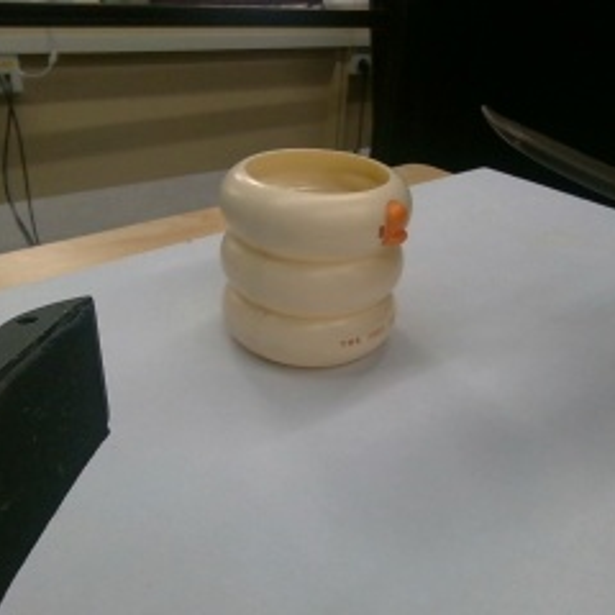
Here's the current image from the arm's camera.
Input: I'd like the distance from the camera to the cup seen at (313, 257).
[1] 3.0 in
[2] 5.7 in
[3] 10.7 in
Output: [3] 10.7 in
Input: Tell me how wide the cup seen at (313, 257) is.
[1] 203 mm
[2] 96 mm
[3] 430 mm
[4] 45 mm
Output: [2] 96 mm
